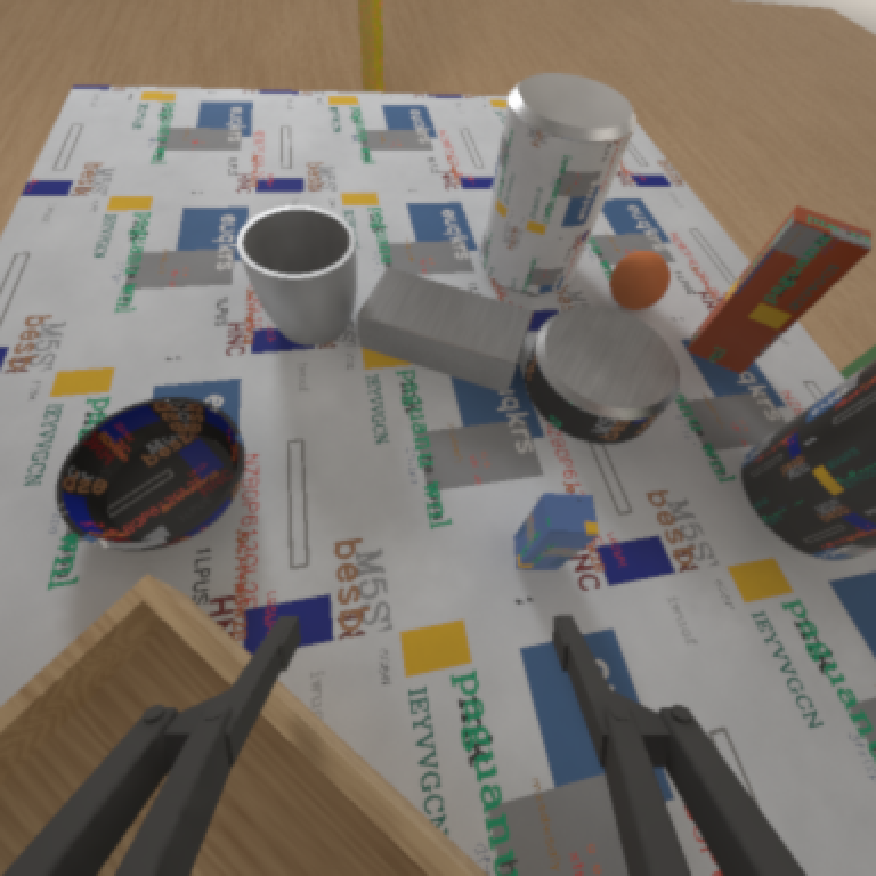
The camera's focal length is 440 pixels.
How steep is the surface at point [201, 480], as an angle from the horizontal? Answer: Approx. 0 deg.
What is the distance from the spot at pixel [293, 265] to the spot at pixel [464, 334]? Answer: Approx. 4.8 inches.
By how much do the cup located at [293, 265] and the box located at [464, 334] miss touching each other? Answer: Approx. 0.3 inches.
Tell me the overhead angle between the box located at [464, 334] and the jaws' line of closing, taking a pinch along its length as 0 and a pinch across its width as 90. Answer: Approx. 18 deg.
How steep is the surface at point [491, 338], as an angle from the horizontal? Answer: Approx. 0 deg.
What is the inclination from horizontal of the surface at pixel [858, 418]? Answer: Approx. 90 deg.
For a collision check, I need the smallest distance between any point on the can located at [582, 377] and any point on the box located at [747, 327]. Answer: Approx. 1.8 inches.
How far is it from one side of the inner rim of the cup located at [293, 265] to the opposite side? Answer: Approx. 2.2 inches.
